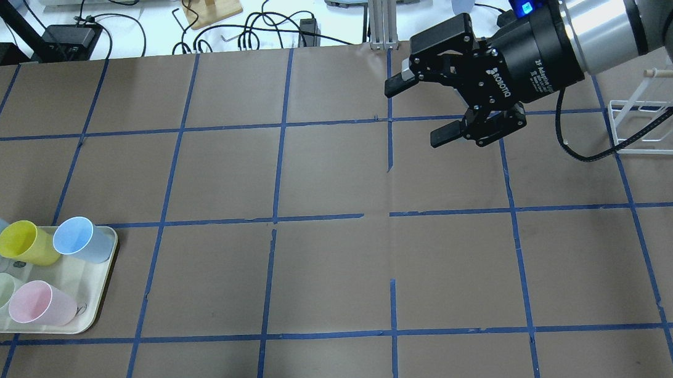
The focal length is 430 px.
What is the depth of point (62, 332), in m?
0.811
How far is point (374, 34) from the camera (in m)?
1.025
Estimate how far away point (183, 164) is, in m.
0.959
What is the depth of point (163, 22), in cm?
127.4
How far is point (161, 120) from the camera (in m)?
1.021
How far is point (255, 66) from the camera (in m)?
1.074
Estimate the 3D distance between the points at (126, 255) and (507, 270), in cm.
76.4
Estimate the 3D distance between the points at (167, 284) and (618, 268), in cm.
86.9
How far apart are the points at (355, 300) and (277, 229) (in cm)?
22.3
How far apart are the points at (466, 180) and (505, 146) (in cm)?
12.4
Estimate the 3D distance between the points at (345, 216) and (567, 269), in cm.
44.4
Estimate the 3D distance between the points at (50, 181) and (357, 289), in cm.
74.5
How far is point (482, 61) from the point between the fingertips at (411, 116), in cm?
10.4
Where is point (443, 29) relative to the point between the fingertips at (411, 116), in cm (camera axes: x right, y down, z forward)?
2.3, -5.6, -8.8
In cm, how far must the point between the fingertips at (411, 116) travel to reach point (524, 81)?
13.1
